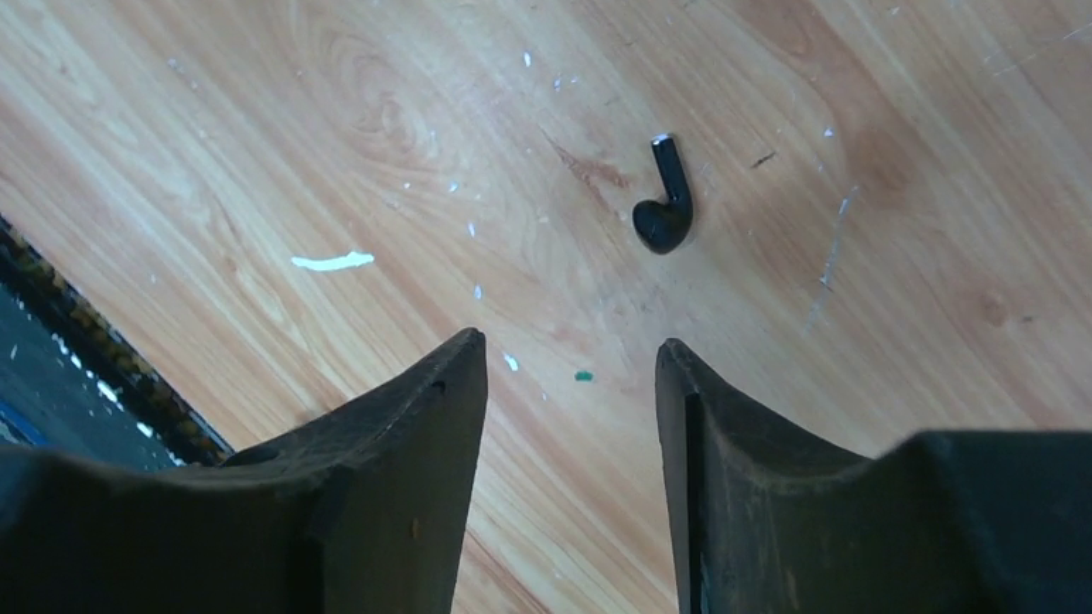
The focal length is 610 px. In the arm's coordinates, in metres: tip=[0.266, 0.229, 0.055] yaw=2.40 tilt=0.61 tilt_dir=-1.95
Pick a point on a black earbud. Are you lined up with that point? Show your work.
Black earbud: at (659, 218)
Where the gripper would land if it went straight down: (606, 290)
Offset right in the image: about 0.018 m
Offset up in the image: about 0.026 m
Image right, in the arm's axes = (cos(yaw), sin(yaw)) = (cos(2.40), sin(2.40)) = (-0.737, 0.675)
Image up, in the arm's axes = (-sin(yaw), cos(yaw)) = (-0.675, -0.737)
Move = offset right * image right + offset up * image up = 0.018 * (-0.737, 0.675) + 0.026 * (-0.675, -0.737) = (-0.031, -0.007) m
Goal = tip + move = (0.266, 0.229) + (-0.031, -0.007) = (0.235, 0.222) m
Distance to move = sqrt((-0.031)^2 + (-0.007)^2) = 0.032 m
Lined up (within 0.02 m)? 0.032 >= 0.02, so no
